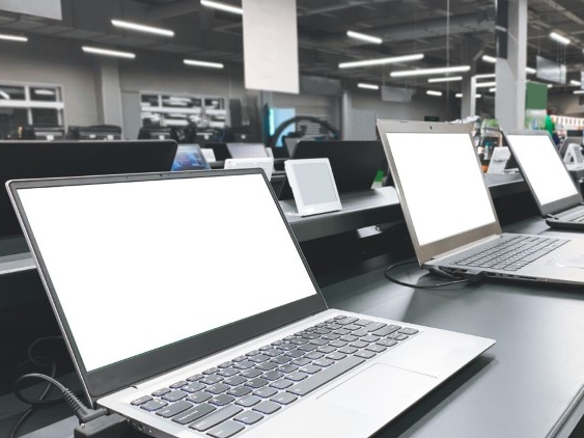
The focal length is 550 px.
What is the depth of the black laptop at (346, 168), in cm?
145.7
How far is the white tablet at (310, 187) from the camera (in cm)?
108.2
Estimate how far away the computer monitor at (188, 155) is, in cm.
246.7
